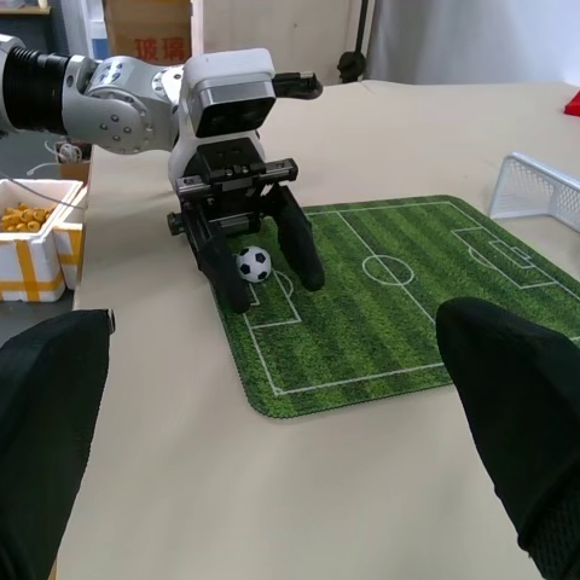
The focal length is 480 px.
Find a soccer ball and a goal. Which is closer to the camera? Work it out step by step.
Soccer ball: pixel (253, 260), depth ≈ 29.1 cm
Goal: pixel (523, 192), depth ≈ 42.9 cm
Comparison: 29.1 < 42.9
Closer: soccer ball
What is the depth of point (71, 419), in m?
0.081
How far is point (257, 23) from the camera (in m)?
1.114
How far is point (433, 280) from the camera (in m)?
0.310
